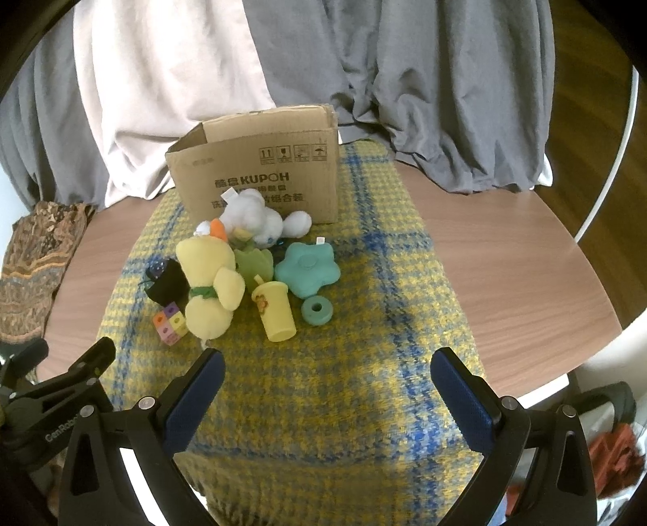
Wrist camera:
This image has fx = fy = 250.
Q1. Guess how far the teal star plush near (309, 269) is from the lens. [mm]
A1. about 292 millimeters

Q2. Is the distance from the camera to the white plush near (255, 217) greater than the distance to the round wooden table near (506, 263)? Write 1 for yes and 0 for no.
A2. 0

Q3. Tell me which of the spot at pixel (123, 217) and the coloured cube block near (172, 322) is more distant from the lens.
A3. the spot at pixel (123, 217)

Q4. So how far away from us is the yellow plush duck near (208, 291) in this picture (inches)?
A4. about 9.5 inches

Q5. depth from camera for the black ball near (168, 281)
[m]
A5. about 0.261 meters

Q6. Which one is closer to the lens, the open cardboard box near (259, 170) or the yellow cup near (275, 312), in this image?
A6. the yellow cup

